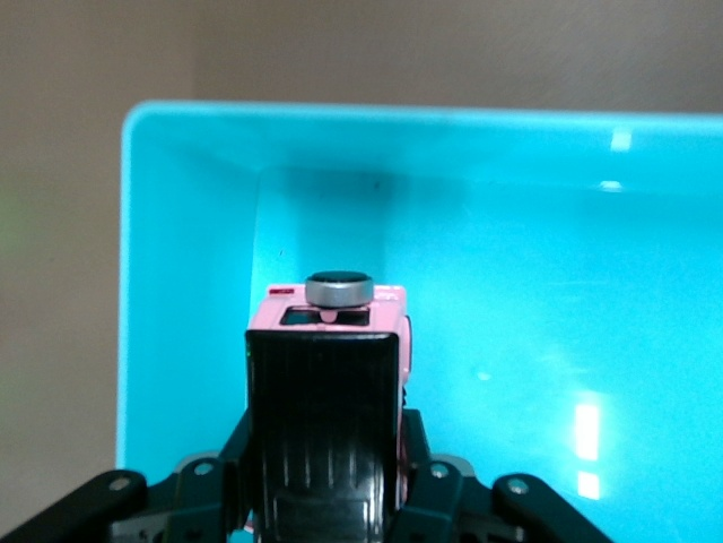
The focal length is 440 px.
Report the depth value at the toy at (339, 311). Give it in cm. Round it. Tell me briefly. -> It's roughly 13cm from the lens.
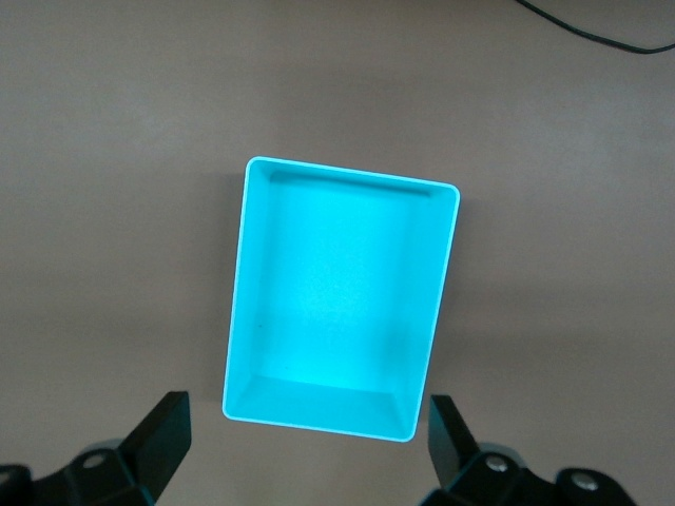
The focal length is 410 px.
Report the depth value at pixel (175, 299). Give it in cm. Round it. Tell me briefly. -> It's roughly 57cm from the lens.
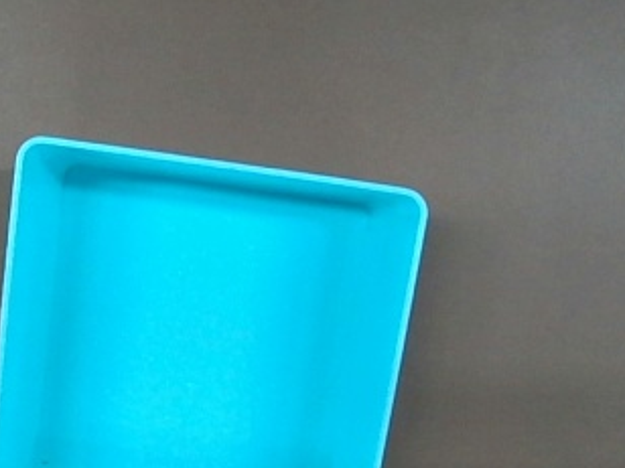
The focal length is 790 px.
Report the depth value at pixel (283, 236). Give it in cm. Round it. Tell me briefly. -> It's roughly 55cm from the lens.
